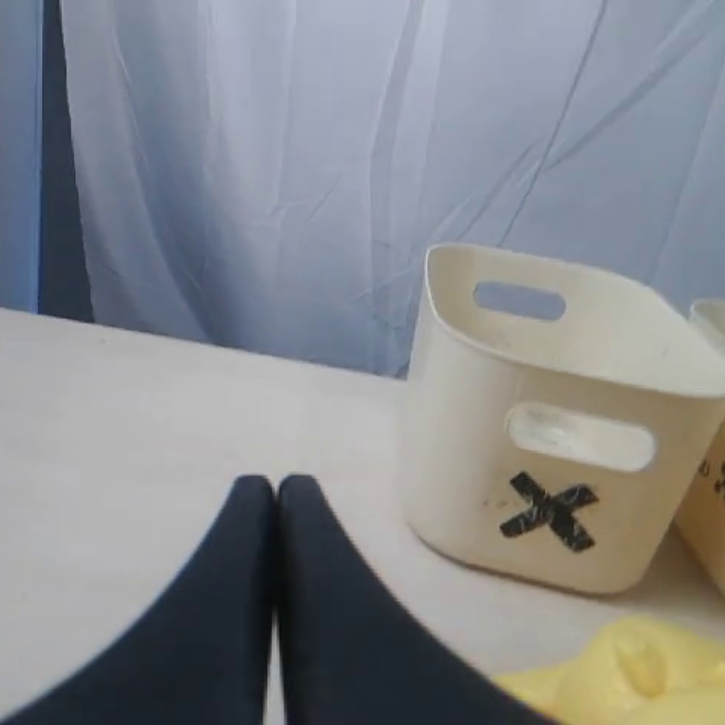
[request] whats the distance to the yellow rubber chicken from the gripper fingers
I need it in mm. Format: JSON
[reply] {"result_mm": 267}
